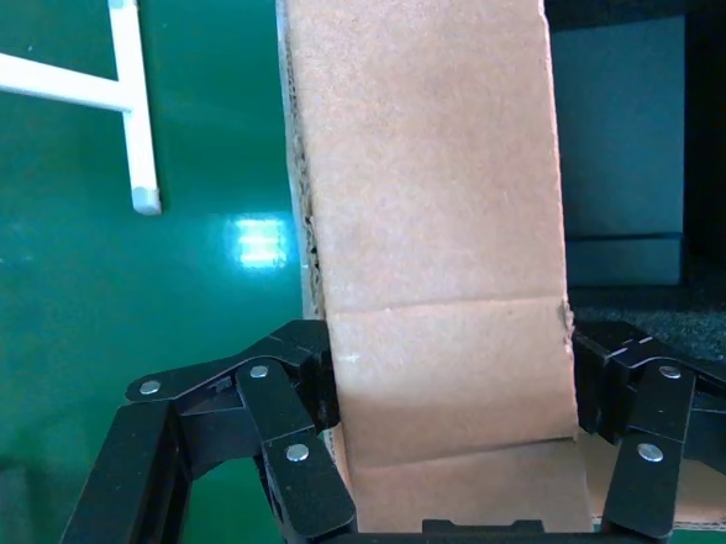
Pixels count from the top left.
What's the distance from my viewpoint to the spot at pixel (667, 270) in m? Number only. Answer: 0.41
How much distance separates the camera from the spot at pixel (603, 301) in m? Number only. Answer: 0.40
At what distance from the camera does the spot at pixel (606, 164) appear in m? Number only. Answer: 0.42
